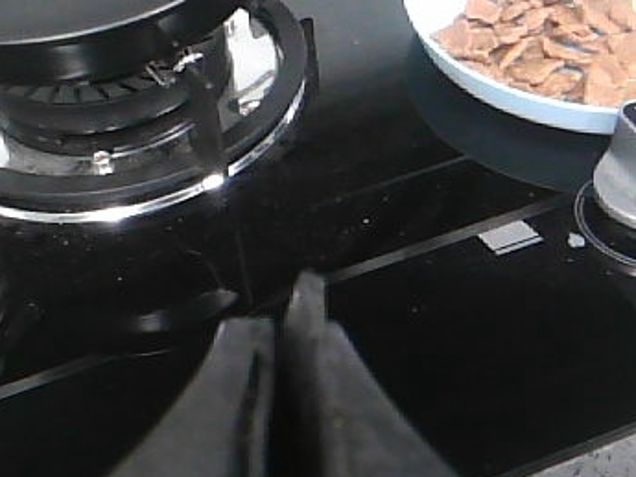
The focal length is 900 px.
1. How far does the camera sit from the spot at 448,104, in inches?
about 16 inches
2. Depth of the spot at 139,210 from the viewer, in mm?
about 354 millimeters
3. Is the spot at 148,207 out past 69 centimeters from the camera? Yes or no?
no
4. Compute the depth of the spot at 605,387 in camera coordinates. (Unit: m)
about 0.29 meters
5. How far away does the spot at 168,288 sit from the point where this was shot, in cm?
about 33 centimeters
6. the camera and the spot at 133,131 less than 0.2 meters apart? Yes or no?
no
